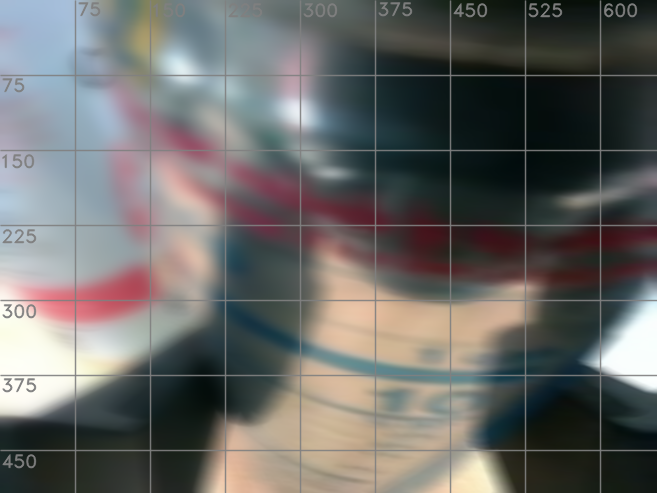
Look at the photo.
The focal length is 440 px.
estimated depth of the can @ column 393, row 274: 0.052 m.
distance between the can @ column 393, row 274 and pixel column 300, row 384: 0.025 m.
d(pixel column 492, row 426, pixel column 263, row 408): 0.038 m.
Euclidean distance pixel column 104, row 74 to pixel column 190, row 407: 0.060 m.
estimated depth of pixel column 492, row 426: 0.074 m.
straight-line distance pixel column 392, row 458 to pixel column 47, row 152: 0.082 m.
